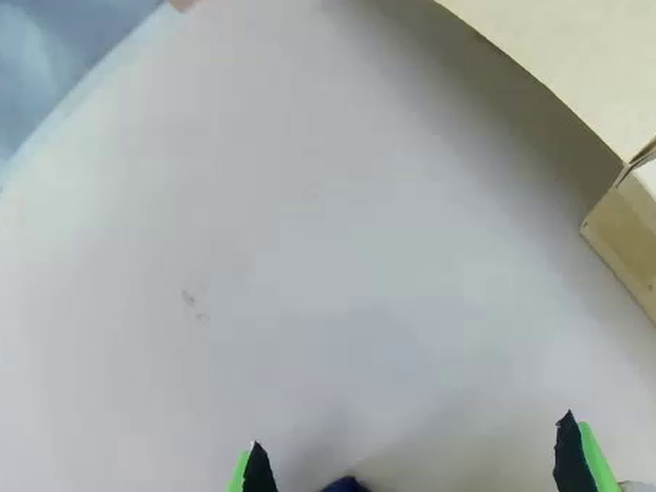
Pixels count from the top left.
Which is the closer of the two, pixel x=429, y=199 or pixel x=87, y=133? Should be pixel x=429, y=199.
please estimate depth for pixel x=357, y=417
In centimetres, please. Estimated at 23.9 cm.
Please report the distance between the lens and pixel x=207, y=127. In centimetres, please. I'd say 29.3 cm.
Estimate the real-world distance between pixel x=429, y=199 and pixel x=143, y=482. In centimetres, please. Approximately 21.7 cm.
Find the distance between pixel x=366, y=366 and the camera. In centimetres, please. Pixel x=366, y=366 sits about 24.3 cm away.
